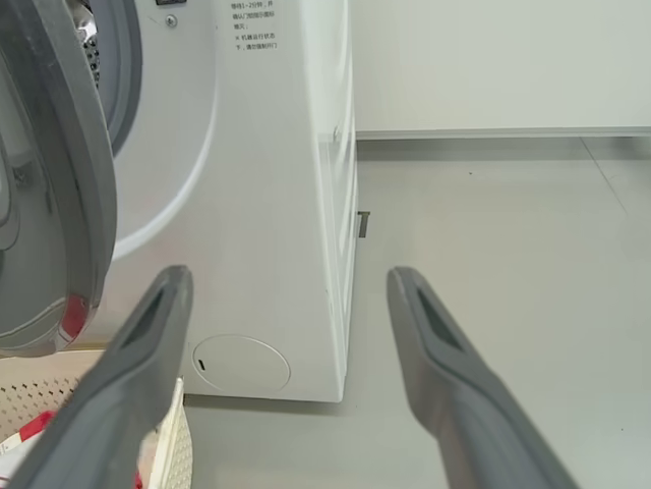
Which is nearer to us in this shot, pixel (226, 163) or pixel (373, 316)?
Between pixel (373, 316) and pixel (226, 163), the nearer to the camera turns out to be pixel (226, 163).
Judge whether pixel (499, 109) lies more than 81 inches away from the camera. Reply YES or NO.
NO
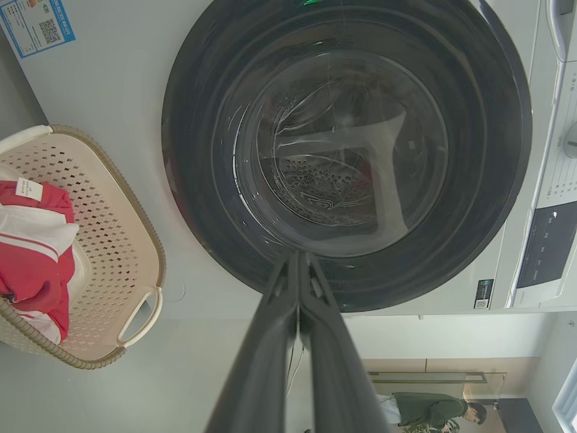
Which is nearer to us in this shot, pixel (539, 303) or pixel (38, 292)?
Between pixel (38, 292) and pixel (539, 303), the nearer to the camera turns out to be pixel (38, 292).
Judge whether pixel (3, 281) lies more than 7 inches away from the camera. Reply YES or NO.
YES
